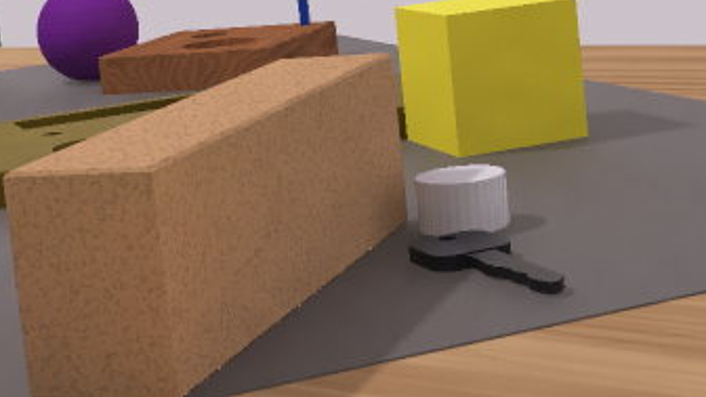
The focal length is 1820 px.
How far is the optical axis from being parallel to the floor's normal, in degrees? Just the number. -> 79
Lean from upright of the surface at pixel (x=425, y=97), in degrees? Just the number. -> 0
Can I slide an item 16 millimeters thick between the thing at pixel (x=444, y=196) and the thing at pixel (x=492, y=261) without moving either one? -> nope
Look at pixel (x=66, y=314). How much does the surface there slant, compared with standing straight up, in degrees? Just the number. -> 0
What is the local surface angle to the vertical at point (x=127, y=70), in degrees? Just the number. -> 0
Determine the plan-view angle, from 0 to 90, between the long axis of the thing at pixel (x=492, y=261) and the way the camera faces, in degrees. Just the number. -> 22
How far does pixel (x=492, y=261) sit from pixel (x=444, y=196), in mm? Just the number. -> 41
